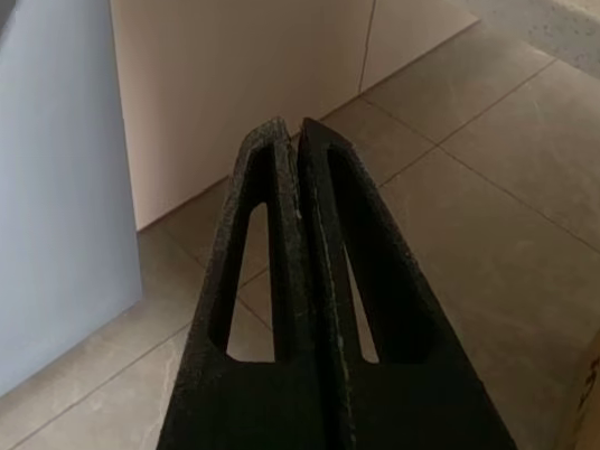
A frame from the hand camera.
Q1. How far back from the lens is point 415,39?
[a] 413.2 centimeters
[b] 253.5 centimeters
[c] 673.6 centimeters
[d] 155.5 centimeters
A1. [d] 155.5 centimeters

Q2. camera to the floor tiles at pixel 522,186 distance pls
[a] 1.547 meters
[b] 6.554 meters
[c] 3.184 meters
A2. [a] 1.547 meters

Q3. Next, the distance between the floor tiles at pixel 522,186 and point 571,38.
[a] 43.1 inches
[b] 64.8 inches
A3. [a] 43.1 inches

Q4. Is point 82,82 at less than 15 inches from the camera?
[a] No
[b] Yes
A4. [a] No

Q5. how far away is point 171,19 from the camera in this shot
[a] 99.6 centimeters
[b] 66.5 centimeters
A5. [a] 99.6 centimeters

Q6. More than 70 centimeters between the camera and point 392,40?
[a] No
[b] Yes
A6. [b] Yes

